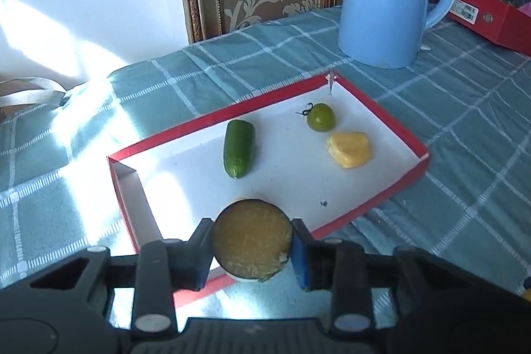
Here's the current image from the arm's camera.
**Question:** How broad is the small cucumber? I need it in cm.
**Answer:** 3.3 cm

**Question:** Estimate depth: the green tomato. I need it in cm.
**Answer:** 39.9 cm

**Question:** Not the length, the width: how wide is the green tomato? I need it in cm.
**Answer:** 3.5 cm

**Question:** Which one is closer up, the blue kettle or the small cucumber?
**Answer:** the small cucumber

